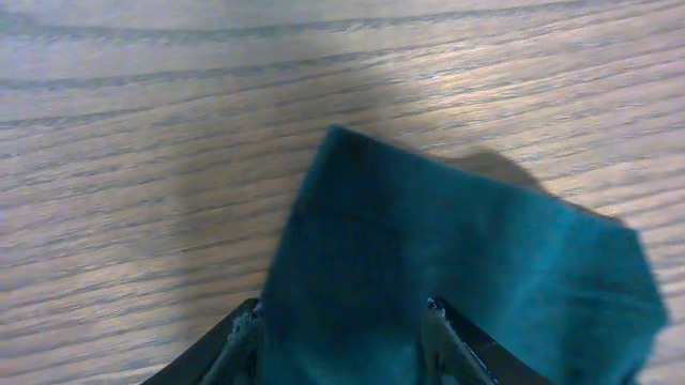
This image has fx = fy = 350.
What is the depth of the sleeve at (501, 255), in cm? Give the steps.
Physical size ≈ 12.8 cm
Opposite edges: (275, 255), (644, 255)
Size in the image = 644 - 275 = 369 px
Distance from the camera = focal length × physical size / size in the image = 350 × 12.8 / 369 = 12.1 cm
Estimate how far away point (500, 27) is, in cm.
12.6
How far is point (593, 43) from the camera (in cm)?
12.7
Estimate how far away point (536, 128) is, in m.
0.12
